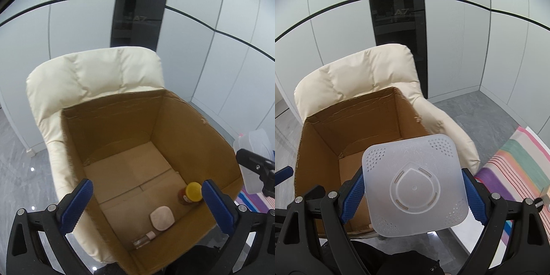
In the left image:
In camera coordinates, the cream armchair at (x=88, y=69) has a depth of 37.0 centimeters.
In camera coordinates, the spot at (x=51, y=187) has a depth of 68.8 centimeters.
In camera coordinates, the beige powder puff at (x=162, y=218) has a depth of 28.8 centimeters.
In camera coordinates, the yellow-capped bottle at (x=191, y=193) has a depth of 29.8 centimeters.
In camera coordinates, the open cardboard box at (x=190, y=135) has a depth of 31.5 centimeters.
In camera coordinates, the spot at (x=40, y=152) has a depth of 86.1 centimeters.
